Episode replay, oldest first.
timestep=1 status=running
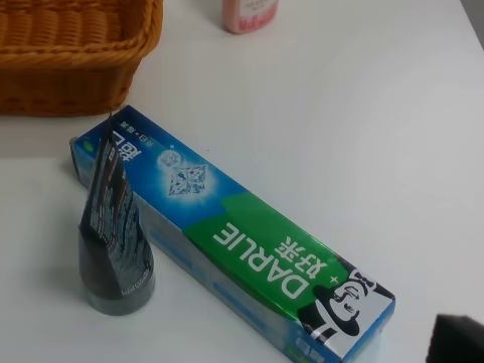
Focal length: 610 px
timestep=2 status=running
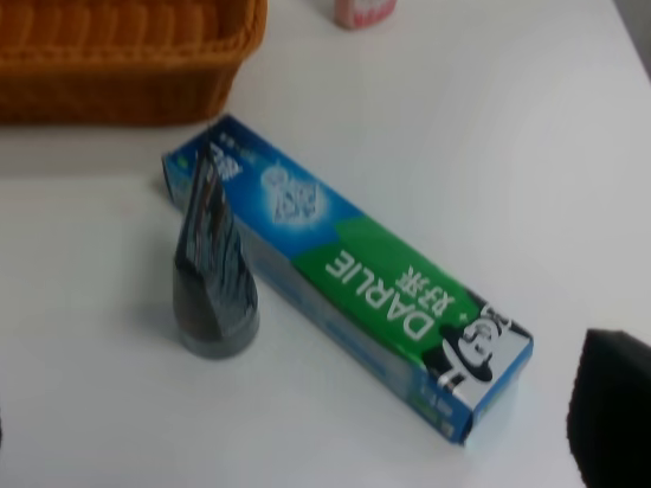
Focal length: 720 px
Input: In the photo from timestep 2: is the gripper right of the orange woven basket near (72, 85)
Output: yes
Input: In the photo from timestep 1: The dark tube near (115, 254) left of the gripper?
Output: yes
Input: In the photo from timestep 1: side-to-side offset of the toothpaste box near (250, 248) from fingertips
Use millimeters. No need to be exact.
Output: Looks like 53 mm to the right.
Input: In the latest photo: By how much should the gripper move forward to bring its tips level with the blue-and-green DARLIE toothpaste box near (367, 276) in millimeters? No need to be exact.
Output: Approximately 249 mm.
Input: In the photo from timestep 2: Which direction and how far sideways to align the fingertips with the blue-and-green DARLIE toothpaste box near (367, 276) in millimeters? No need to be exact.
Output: 55 mm to the right, approximately.
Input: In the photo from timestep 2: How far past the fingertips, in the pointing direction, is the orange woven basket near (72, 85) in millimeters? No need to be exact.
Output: 366 mm more.
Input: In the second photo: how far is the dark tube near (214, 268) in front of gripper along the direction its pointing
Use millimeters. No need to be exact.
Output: 209 mm.
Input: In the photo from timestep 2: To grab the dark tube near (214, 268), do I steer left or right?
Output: The dark tube near (214, 268)? left.
